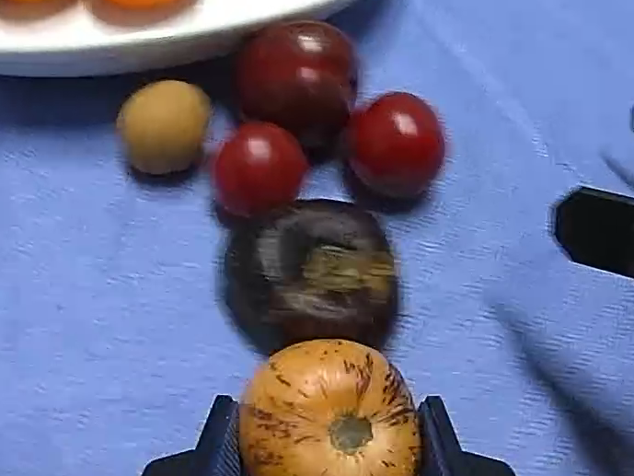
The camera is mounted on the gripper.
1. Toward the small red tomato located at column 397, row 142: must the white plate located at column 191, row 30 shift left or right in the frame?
Right
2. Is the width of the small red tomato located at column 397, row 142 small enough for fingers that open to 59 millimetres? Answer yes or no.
Yes
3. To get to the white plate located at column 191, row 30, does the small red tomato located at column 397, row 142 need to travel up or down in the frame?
Up
